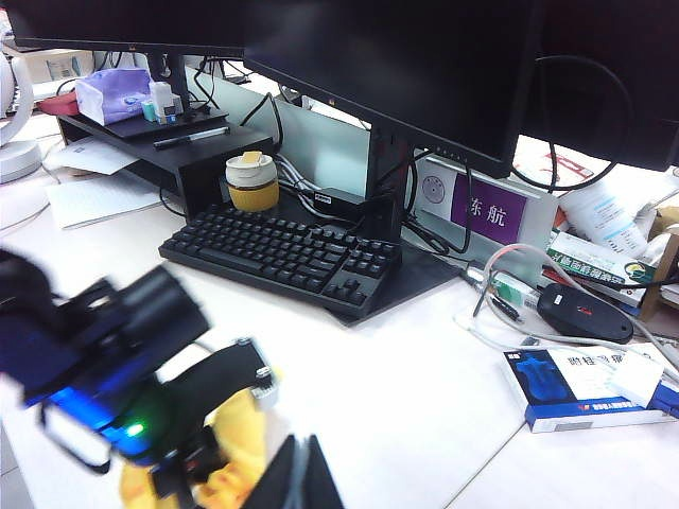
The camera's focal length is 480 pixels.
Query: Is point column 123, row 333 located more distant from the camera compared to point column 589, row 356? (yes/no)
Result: No.
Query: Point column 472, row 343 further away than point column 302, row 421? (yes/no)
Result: Yes.
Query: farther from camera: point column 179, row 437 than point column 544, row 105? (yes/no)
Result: No.
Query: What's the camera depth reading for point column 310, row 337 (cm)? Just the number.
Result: 62.0
